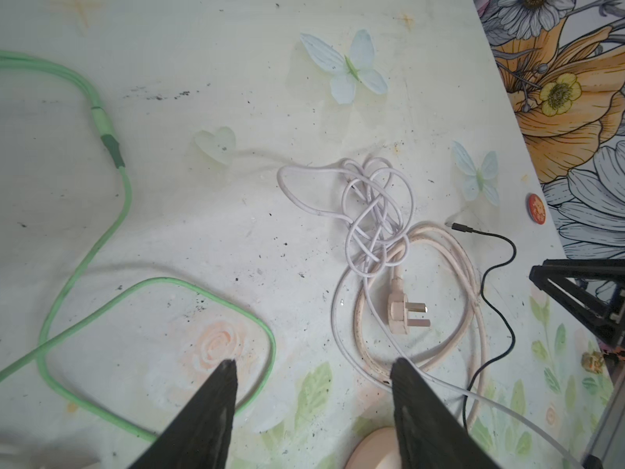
measured depth of pixel <412, 40>: 36.5 centimeters.
distant one of pixel <242, 132>, pixel <444, 83>: Pixel <444, 83>.
pixel <568, 55> range from camera: 43.4 centimeters.
est. distance pixel <568, 55> to pixel <444, 83>: 25.9 centimeters.
viewer distance to pixel <96, 167>: 19.0 centimeters.
